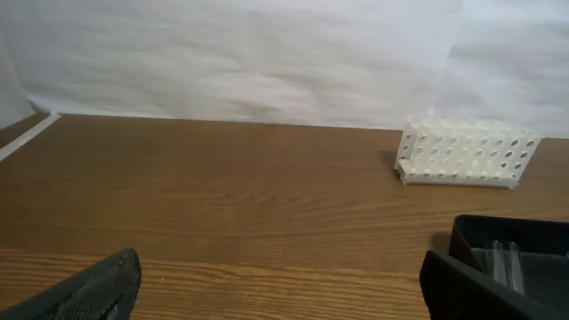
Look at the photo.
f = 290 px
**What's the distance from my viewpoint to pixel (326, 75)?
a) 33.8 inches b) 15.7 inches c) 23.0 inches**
c

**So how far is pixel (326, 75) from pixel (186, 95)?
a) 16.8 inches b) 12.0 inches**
b

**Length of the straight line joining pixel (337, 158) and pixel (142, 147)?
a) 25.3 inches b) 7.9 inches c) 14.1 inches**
c

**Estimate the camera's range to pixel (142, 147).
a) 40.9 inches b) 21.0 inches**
b

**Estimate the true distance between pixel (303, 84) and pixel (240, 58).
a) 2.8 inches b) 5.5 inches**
b

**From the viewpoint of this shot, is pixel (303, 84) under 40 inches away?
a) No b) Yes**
b

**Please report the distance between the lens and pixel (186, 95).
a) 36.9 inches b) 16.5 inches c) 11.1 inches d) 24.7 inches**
d

